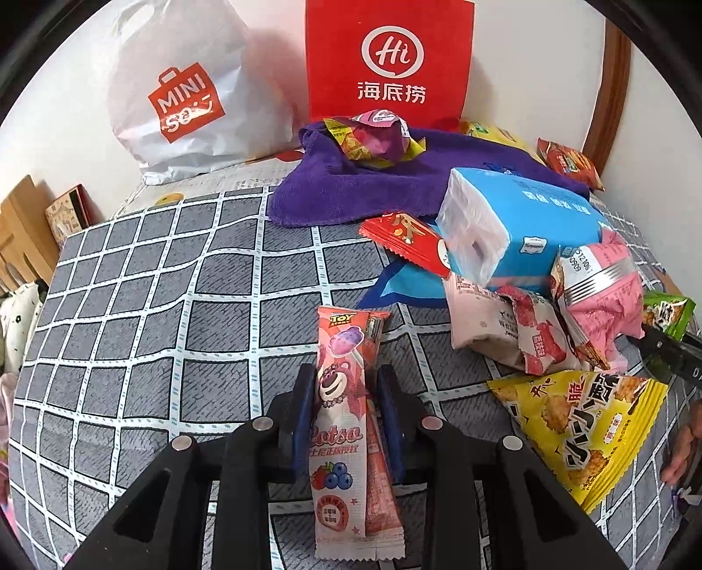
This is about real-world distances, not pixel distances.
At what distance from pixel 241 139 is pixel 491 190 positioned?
0.994ft

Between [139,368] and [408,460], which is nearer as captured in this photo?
[408,460]

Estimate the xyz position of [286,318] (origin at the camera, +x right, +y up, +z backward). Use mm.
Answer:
(-33, -8, -148)

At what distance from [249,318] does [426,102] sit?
1.209 feet

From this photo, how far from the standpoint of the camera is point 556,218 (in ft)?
0.421

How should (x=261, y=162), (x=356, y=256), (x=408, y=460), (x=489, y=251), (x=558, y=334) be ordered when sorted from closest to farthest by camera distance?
(x=408, y=460) → (x=558, y=334) → (x=489, y=251) → (x=356, y=256) → (x=261, y=162)

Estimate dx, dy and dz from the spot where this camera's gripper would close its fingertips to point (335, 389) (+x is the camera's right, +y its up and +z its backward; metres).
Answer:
(-0.004, 0.001, 0.028)

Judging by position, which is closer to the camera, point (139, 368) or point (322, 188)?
point (139, 368)

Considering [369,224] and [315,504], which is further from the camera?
[369,224]

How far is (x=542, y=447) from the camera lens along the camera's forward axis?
0.265 feet

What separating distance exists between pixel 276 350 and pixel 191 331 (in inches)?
2.10

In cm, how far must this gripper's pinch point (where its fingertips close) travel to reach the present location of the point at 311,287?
5.9

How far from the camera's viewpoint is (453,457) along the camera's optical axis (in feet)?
0.194

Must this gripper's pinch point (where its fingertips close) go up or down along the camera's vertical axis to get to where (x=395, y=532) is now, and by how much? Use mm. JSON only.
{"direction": "down", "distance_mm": 40}

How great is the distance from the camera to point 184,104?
219 millimetres

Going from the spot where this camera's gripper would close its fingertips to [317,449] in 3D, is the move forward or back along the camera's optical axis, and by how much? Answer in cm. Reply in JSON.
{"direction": "back", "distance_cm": 4.2}

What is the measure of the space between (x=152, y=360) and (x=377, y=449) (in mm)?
128

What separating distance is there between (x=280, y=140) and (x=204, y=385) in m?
0.337

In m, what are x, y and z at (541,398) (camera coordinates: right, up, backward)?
(0.085, -0.041, -0.090)

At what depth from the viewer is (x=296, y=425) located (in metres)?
0.075

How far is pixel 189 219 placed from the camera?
203 mm

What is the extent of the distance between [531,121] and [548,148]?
69 millimetres

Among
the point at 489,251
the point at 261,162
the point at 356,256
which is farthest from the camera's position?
the point at 261,162

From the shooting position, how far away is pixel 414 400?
0.294ft

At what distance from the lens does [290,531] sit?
0.075 m

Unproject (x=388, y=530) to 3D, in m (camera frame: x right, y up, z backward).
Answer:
(0.014, -0.074, -0.065)

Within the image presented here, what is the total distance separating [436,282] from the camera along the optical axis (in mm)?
167
